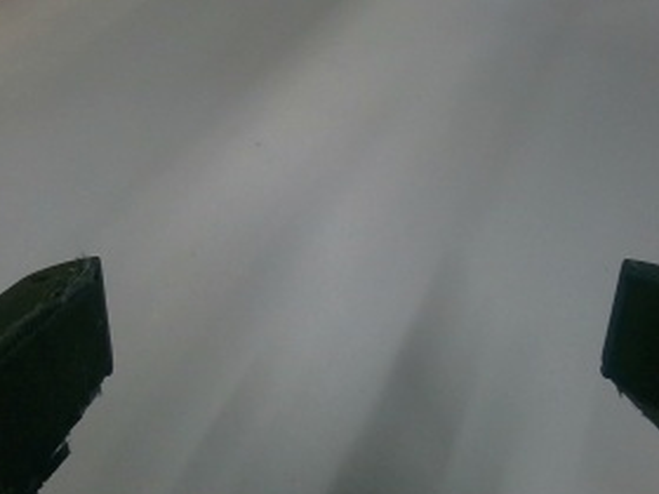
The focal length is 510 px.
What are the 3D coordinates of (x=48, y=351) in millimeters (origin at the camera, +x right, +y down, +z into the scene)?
(-40, 15, 71)

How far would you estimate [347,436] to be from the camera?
0.452 ft

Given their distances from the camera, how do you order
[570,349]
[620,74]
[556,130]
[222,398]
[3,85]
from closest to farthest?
[222,398]
[570,349]
[3,85]
[556,130]
[620,74]

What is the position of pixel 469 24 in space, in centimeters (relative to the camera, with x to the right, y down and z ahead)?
(6.8, -10.9, 25.1)

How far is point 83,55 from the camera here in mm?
203

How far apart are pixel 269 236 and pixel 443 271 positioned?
2.31 inches

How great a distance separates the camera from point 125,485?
12.4cm

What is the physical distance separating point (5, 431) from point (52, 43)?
0.192 metres

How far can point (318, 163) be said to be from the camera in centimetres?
18.9

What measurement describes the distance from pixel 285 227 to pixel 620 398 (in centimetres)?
11.5

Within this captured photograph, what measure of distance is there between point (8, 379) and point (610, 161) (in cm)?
22.1

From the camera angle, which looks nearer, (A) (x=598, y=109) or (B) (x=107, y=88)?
(B) (x=107, y=88)

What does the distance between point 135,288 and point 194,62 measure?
0.106m

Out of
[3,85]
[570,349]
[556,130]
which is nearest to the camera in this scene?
[570,349]

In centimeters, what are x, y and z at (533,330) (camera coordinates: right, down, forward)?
(6.4, 2.6, 16.4)

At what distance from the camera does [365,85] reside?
0.707 feet

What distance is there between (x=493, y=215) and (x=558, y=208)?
27mm

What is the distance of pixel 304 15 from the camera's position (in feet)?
0.777

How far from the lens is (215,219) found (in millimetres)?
169

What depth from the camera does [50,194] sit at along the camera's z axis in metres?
0.165

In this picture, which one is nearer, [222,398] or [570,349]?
[222,398]

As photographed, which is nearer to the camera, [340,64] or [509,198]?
[509,198]

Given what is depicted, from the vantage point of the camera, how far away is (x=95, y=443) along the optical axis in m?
0.128
